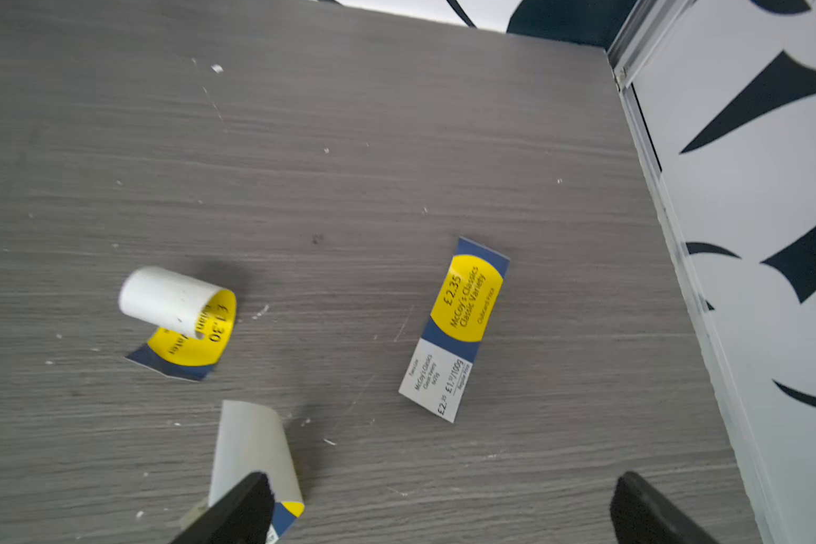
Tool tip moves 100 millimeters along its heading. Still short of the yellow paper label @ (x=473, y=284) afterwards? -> yes
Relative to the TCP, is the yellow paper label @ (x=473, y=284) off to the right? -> yes
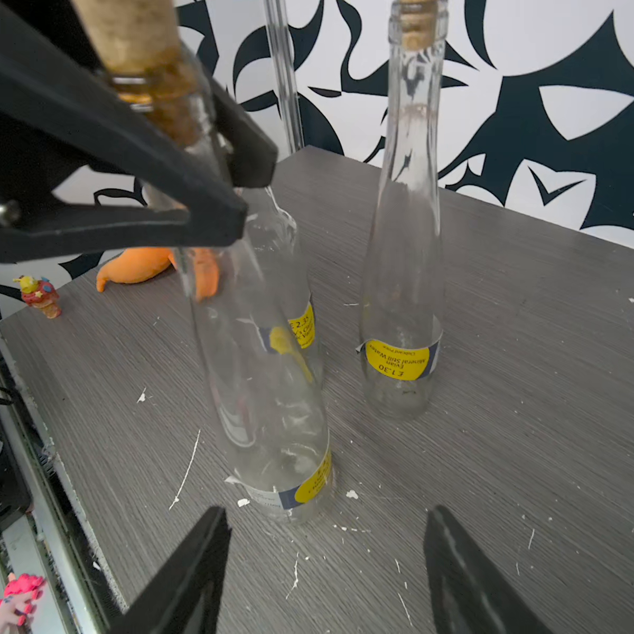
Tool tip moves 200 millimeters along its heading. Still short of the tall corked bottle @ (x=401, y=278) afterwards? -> no
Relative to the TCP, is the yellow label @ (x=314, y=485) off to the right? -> no
